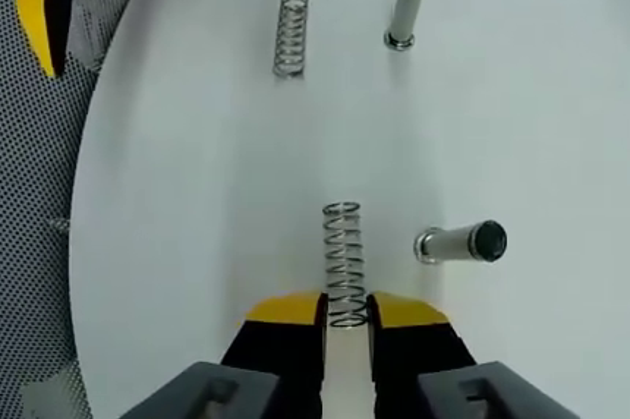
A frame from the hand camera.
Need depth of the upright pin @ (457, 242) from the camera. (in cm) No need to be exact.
9 cm
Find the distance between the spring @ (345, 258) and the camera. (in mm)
131 mm
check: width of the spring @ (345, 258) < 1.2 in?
Yes
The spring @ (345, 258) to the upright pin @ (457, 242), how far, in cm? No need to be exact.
5 cm
